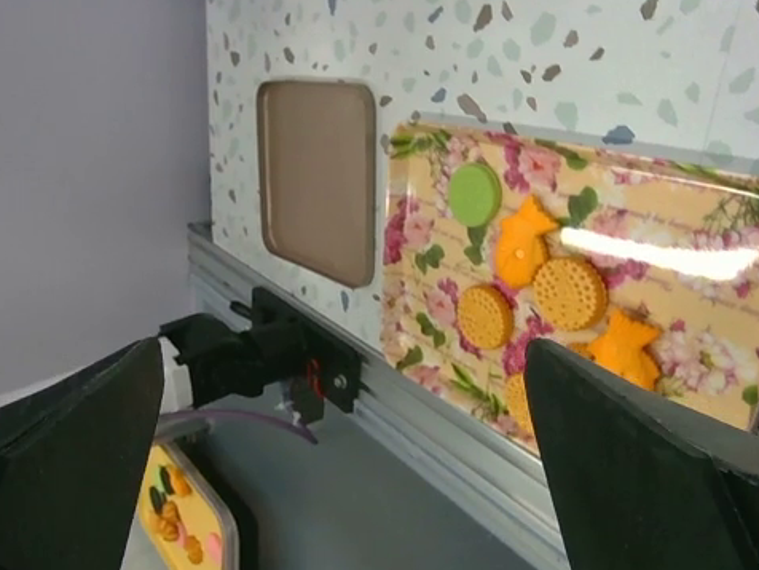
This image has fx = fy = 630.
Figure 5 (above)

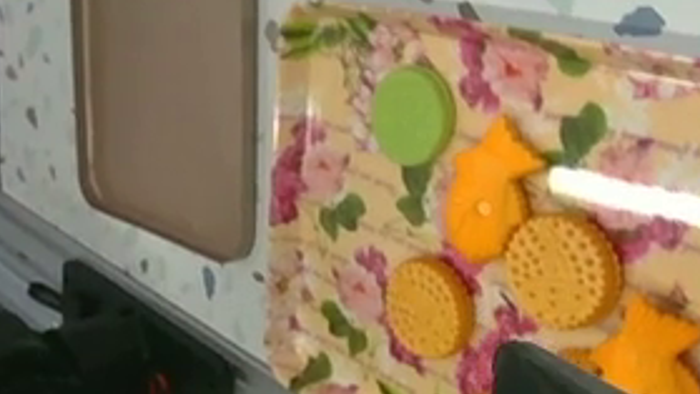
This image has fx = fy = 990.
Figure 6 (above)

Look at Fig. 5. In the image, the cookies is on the right.
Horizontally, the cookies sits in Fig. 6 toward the right.
